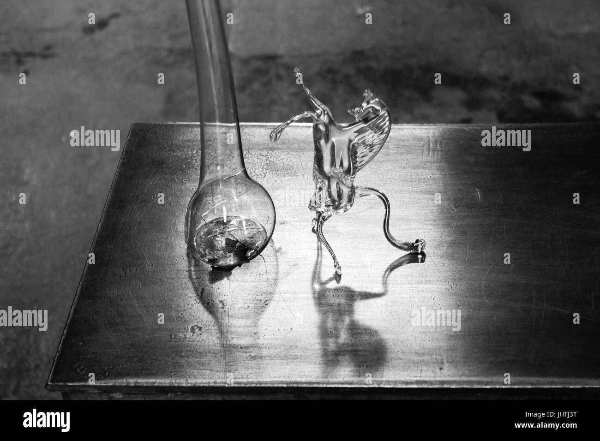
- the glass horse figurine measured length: 190 mm.
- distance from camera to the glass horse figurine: 924 mm.
